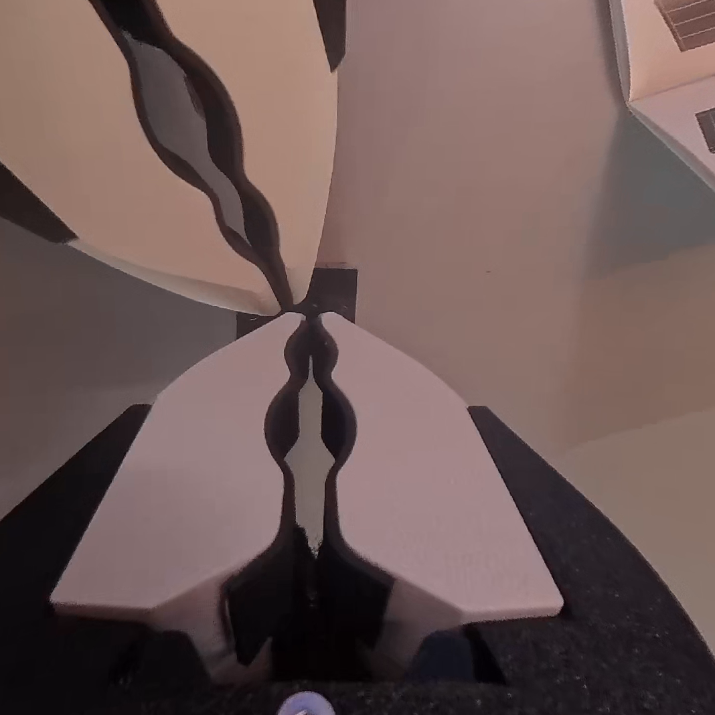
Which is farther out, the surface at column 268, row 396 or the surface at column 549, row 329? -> The surface at column 549, row 329.
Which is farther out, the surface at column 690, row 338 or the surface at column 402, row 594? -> The surface at column 690, row 338.
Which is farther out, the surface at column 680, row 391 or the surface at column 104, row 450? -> The surface at column 680, row 391.
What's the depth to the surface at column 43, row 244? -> About 16.5 cm.
